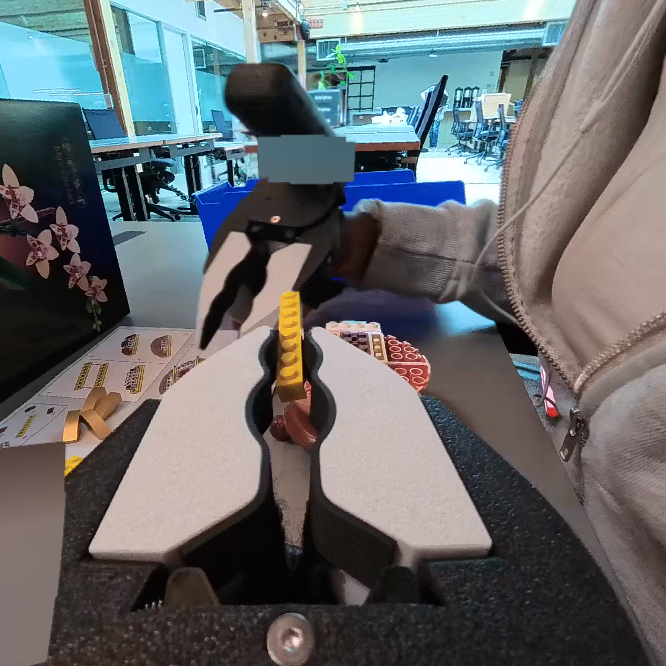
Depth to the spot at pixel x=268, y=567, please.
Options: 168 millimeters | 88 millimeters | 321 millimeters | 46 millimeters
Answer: 168 millimeters
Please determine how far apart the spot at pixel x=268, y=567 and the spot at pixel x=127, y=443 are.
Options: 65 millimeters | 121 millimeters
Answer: 121 millimeters
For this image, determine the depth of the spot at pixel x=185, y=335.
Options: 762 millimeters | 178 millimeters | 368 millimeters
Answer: 368 millimeters
